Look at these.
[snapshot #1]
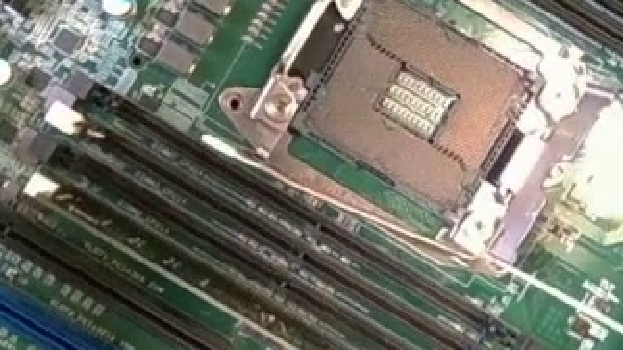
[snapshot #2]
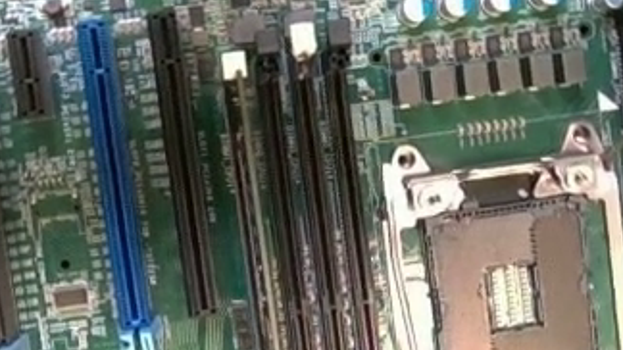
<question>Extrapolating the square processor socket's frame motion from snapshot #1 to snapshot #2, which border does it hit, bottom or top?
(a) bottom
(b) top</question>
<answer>a</answer>
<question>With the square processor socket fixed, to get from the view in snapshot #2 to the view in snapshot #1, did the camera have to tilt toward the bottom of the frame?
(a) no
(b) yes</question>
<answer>b</answer>
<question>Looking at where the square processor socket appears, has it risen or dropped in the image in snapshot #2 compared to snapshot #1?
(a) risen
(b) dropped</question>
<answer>b</answer>
